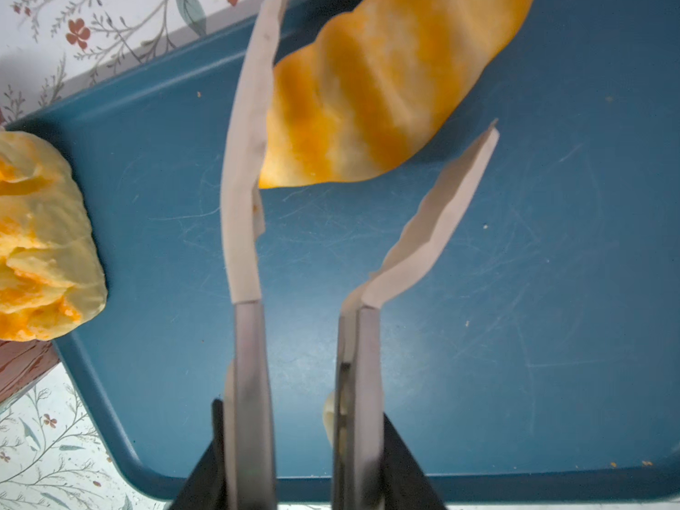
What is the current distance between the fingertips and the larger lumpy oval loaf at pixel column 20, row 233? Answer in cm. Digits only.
16.9

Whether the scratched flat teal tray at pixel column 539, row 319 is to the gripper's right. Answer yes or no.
yes

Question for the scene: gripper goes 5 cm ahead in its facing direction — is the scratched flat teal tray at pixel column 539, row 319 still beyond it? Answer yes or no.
yes

